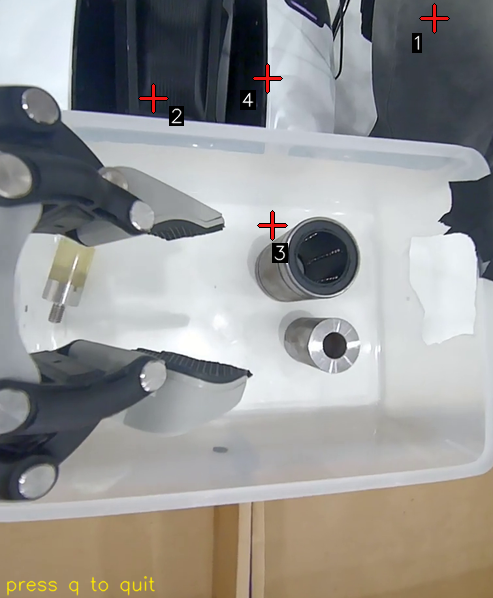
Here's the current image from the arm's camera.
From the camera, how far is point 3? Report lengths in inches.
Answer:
The camera is 10.5 inches from point 3.
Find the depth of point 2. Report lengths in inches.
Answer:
Close to 21.5 inches.
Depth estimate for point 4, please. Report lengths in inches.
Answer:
About 20.1 inches from the camera.
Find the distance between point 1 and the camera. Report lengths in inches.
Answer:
Estimated at 16.1 inches.
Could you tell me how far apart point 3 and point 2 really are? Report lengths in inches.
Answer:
Roughly 17.7 inches.
